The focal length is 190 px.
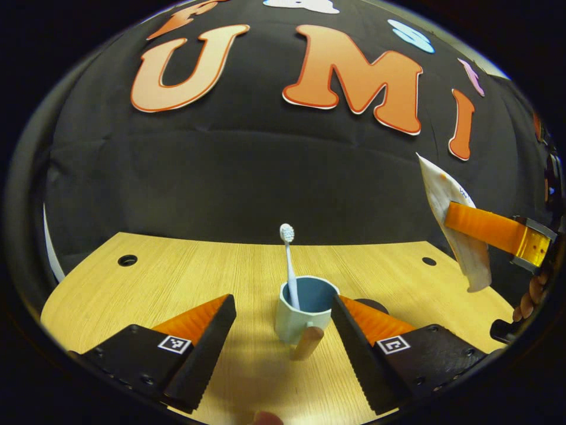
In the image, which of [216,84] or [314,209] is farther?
[314,209]

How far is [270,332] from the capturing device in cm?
24.8

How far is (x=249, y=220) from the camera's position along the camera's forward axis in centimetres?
49.1

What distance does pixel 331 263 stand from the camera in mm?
465

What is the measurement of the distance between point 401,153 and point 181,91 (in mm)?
597

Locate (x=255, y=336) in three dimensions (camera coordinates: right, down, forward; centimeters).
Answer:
(-4.3, 22.6, 23.7)

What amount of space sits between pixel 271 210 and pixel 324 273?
0.224 meters

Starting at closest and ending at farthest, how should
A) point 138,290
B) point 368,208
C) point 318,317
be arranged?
1. point 318,317
2. point 138,290
3. point 368,208

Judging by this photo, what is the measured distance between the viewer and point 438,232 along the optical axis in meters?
0.589

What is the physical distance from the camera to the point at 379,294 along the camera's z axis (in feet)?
1.120

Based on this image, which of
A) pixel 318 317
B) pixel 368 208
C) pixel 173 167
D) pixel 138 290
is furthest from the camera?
pixel 368 208

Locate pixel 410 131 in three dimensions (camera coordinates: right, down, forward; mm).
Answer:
(349, -252, 375)

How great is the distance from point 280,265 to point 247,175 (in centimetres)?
26.2

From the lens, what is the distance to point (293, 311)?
192mm

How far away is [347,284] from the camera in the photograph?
381mm

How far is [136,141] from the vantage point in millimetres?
354

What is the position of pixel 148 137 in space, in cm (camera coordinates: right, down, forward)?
(-34.8, -22.4, 35.5)

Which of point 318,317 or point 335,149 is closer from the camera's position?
point 318,317

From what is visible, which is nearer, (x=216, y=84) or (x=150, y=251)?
(x=216, y=84)

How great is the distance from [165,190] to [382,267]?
0.640 metres

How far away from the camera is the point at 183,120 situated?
0.348 metres

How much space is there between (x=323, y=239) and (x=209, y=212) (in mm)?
340

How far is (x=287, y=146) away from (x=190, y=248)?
39.7 cm
